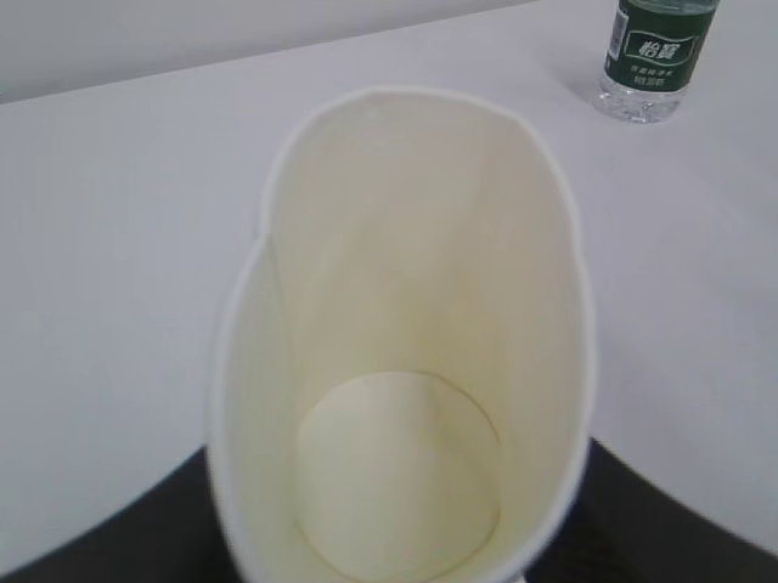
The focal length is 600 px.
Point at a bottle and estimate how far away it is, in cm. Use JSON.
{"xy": [655, 58], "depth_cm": 40.0}
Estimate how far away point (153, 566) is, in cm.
6.3
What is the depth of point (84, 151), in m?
0.41
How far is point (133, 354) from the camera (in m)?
0.29
